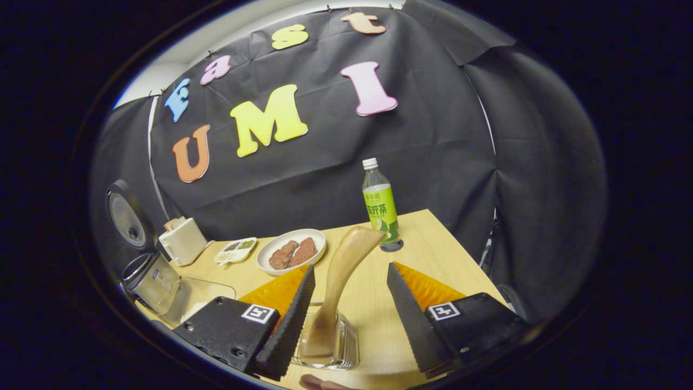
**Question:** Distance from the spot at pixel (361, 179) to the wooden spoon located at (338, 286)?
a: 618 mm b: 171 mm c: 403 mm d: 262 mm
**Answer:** a

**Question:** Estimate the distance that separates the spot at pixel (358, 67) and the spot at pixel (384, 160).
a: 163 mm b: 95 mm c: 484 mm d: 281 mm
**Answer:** c

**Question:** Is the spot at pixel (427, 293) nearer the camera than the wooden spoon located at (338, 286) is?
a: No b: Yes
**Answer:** b

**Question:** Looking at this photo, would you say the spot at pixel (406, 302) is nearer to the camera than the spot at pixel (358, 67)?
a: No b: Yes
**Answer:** b

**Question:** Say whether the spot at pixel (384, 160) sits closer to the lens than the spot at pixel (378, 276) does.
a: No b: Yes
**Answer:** a

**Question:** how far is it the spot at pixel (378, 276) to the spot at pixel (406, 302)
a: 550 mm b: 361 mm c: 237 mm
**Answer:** c

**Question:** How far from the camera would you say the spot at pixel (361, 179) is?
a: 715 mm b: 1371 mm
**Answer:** a

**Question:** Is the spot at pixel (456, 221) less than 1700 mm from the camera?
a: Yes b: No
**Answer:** a

